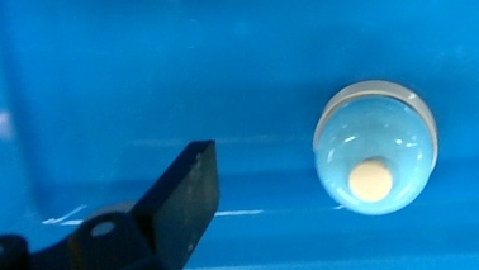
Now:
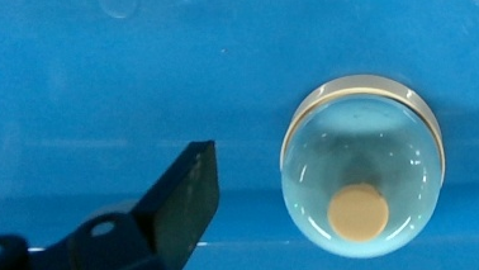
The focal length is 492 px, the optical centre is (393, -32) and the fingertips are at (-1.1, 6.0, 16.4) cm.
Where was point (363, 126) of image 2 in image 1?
[372, 119]
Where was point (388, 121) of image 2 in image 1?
[390, 115]
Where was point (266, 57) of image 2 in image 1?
[301, 60]
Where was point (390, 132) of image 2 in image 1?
[392, 123]
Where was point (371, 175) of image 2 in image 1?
[380, 154]
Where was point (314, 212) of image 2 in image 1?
[339, 182]
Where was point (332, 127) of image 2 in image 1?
[350, 121]
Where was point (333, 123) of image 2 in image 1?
[351, 118]
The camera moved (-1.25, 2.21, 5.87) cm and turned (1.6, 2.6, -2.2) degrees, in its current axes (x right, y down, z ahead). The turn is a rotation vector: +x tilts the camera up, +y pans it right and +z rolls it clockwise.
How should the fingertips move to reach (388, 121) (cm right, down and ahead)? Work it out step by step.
Same point in image 1: (390, 115)
Lens distortion: small
Corrected for the turn = (390, 115) rotated by (-1.6, -2.6, 2.2) degrees = (362, 130)
Disparity in x = 362 - 388 = -26 px
Pixels from centre = 362 - 393 = -31 px
Depth = (focal length * move right - pixels from centre * move ahead) / disparity = (492 * (-1.25) - (-31) * 5.87) / (-26) = (-615 - (-181.97)) / (-26) = -433.03 / (-26) = 16.7 cm
Right of the camera = (x - centre x) * depth / focal length = (388 - 393) * 16.7 / 492 = -0.2 cm
Down from the camera = (y - centre y) * depth / focal length = (121 - (-32)) * 16.7 / 492 = 5.2 cm
From the fingertips = (right, down, depth) - fingertips = (-0.2, 5.2, 16.7) - (-1.1, 6.0, 16.4) = (0.9, -0.8, 0.3) cm
Between the fingers? yes
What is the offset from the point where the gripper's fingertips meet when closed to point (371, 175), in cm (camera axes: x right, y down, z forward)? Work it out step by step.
Same point in image 1: (380, 154)
Lens distortion: small
Corrected for the turn = (380, 154) rotated by (-1.6, -2.6, 2.2) degrees = (350, 169)
Disparity in x = 350 - 371 = -21 px
Pixels from centre = 350 - 393 = -43 px
Depth = (focal length * move right - pixels from centre * move ahead) / disparity = (492 * (-1.25) - (-43) * 5.87) / (-21) = (-615 - (-252.41)) / (-21) = -362.59 / (-21) = 17.3 cm
Right of the camera = (x - centre x) * depth / focal length = (371 - 393) * 17.3 / 492 = -0.8 cm
Down from the camera = (y - centre y) * depth / focal length = (175 - (-32)) * 17.3 / 492 = 7.3 cm
From the fingertips = (right, down, depth) - fingertips = (-0.8, 7.3, 17.3) - (-1.1, 6.0, 16.4) = (0.3, 1.3, 0.9) cm
Between the fingers? maybe
